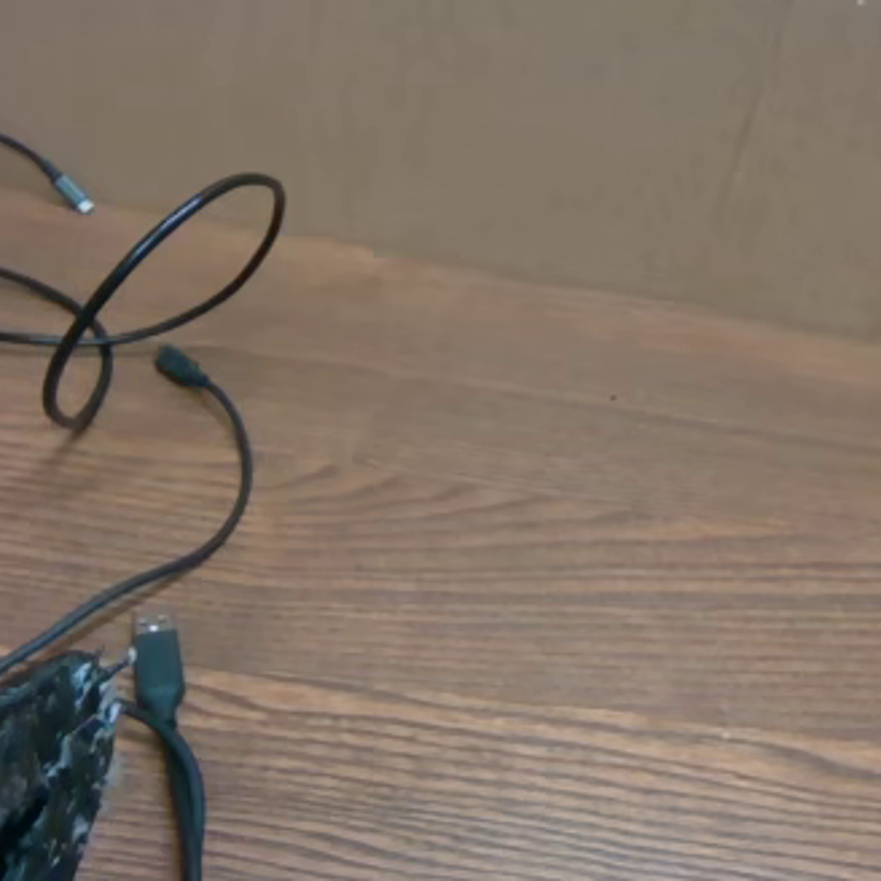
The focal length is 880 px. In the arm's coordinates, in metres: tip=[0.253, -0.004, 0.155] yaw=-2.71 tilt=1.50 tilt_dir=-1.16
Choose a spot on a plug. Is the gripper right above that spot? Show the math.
Plug: at (159, 670)
Where the gripper would land: below the picture
Gap right in the picture ≈ -0.093 m
Gap up in the picture ≈ 0.131 m
Picture right, in the arm's axes = (cos(yaw), sin(yaw)) = (cos(-2.71), sin(-2.71)) = (-0.908, -0.418)
Picture up, in the arm's axes = (-sin(yaw), cos(yaw)) = (0.418, -0.908)
Move = gap right * picture right + gap up * picture up = -0.093 * (-0.908, -0.418) + 0.131 * (0.418, -0.908) = (0.139, -0.080) m
Target = tip + move = (0.253, -0.004) + (0.139, -0.080) = (0.392, -0.084) m
Length of the move = sqrt(0.139^2 + (-0.080)^2) = 0.160 m
Lined up (within 0.02 m)? 0.160 >= 0.02, so no
